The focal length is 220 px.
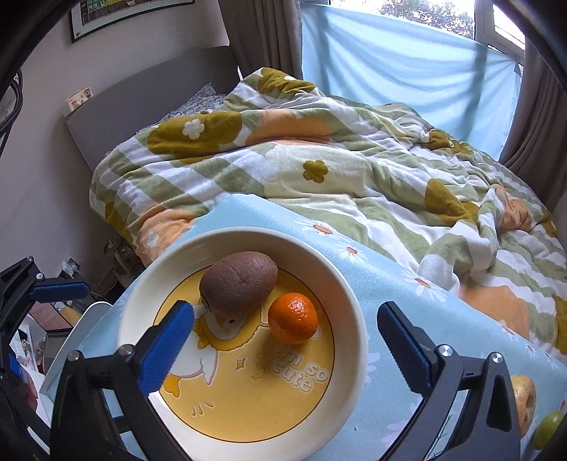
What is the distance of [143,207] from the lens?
0.557 metres

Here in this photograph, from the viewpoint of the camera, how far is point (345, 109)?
596 mm

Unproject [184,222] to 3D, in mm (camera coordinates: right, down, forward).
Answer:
(-267, -52, 538)

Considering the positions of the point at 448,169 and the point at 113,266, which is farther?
the point at 113,266

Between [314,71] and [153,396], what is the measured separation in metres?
1.563

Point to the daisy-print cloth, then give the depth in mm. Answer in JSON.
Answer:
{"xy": [407, 283], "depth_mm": 185}

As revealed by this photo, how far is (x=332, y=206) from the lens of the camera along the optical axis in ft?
1.620

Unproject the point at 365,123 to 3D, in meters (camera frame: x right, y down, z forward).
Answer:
(0.278, -0.404, 0.624)

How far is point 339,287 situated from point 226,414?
0.133 metres

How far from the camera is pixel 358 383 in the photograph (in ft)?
0.357

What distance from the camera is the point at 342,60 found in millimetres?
915

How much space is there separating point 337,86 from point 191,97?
870 millimetres

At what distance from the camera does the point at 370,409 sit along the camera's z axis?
0.400ft

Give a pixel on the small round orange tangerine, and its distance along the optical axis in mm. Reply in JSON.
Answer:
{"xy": [292, 318], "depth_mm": 137}

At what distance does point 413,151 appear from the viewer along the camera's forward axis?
665 mm

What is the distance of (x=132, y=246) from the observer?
24.52 inches

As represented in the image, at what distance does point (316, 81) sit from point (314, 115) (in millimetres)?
823

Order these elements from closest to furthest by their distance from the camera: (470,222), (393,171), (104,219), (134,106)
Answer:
1. (470,222)
2. (393,171)
3. (104,219)
4. (134,106)
